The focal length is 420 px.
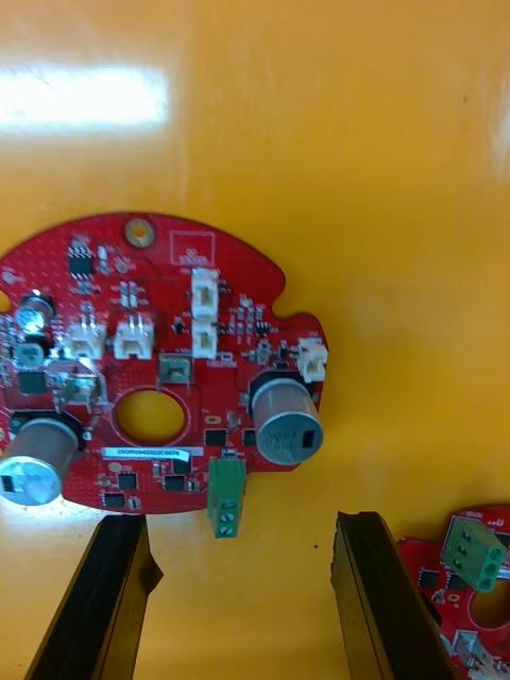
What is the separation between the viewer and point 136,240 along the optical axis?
9.0cm

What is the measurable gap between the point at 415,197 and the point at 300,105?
37 millimetres

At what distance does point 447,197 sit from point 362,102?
0.03 metres

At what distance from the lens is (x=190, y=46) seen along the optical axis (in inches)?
3.66

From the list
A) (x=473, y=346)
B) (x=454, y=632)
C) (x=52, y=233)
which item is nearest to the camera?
(x=52, y=233)

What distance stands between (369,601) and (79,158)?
0.11 m

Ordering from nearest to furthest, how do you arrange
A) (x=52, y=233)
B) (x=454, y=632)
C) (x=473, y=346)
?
(x=52, y=233) < (x=473, y=346) < (x=454, y=632)

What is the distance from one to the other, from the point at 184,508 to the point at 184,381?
4.6 centimetres

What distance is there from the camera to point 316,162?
10.3 centimetres

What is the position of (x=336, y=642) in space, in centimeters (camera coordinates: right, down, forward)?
(3.4, 11.6, 15.3)

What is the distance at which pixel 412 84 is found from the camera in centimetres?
9.9

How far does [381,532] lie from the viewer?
0.303 ft

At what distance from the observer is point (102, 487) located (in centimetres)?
12.2

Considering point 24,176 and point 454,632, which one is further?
point 454,632

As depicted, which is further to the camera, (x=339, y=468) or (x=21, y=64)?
(x=339, y=468)

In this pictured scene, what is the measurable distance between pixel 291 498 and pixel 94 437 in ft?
0.21

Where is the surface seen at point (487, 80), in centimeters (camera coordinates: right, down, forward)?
(5.9, -6.1, 10.1)

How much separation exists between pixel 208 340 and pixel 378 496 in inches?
3.22

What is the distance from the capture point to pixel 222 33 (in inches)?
3.66

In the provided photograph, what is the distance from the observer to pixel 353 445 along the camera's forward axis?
0.13 m

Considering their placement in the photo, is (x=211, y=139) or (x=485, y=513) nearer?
(x=211, y=139)

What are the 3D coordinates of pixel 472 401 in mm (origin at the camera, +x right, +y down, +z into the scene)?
(69, 22, 127)

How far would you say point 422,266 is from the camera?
0.11 metres
